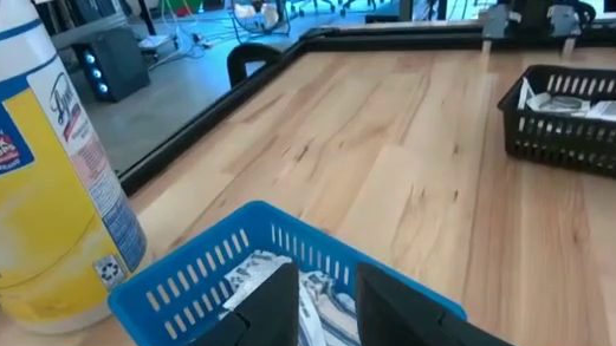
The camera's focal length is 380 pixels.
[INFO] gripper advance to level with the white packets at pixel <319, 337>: 2 in.
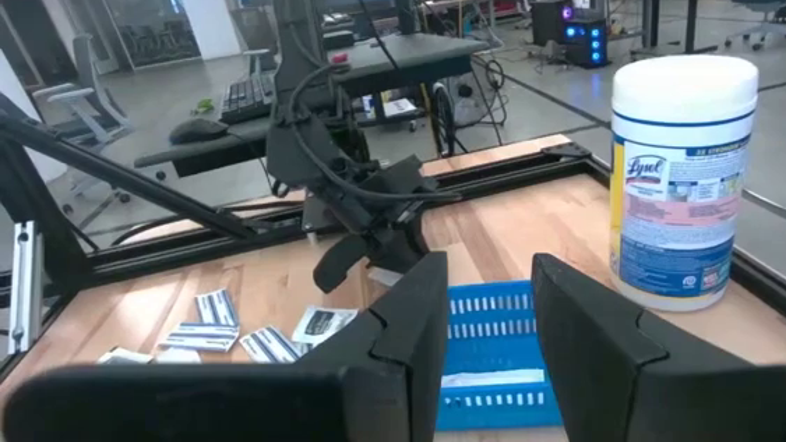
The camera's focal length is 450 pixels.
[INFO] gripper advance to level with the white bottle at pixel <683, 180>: 10 in.
